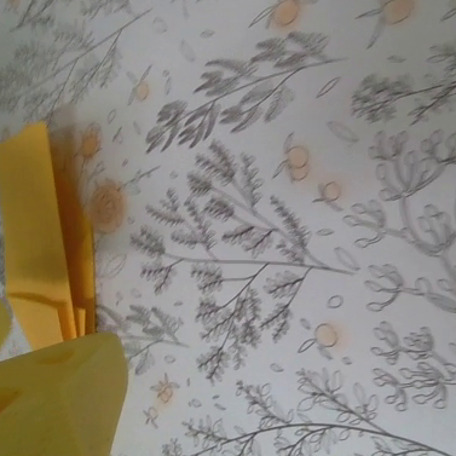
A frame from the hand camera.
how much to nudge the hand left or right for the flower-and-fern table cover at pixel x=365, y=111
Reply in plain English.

The arm's lateral step to align the jaws with the flower-and-fern table cover is 1.1 inches right.

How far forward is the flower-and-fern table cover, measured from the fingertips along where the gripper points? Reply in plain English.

Along the tool axis, the flower-and-fern table cover sits beyond the tool tip by 3.8 inches.

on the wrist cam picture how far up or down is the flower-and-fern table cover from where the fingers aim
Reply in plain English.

In the wrist camera image, the vertical offset of the flower-and-fern table cover from the gripper's pointing line is 0.7 inches up.

